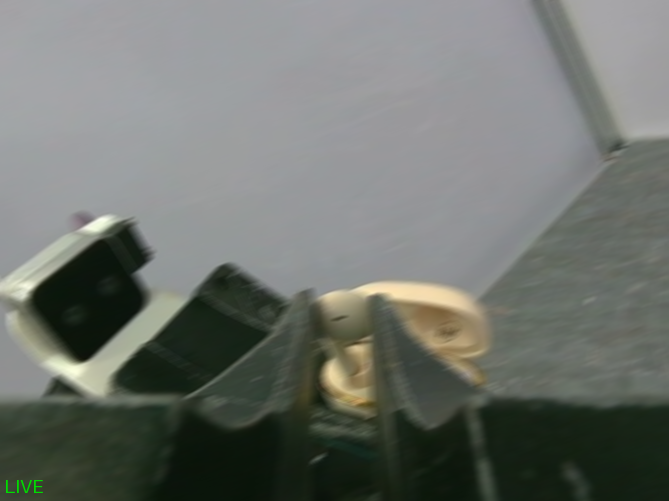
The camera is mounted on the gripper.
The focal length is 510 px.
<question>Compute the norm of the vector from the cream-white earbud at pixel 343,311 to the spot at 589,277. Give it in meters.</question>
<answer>0.547 m</answer>
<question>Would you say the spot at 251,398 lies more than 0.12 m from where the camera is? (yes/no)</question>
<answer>no</answer>
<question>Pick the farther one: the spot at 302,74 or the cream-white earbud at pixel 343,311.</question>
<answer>the spot at 302,74</answer>
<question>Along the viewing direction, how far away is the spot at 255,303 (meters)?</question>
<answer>0.217 m</answer>
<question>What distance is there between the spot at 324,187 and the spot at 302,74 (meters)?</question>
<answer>0.146 m</answer>
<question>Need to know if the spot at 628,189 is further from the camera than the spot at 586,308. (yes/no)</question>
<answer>yes</answer>
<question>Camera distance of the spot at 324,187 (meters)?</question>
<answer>0.671 m</answer>
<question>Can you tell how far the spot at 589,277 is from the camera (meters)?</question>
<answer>0.598 m</answer>
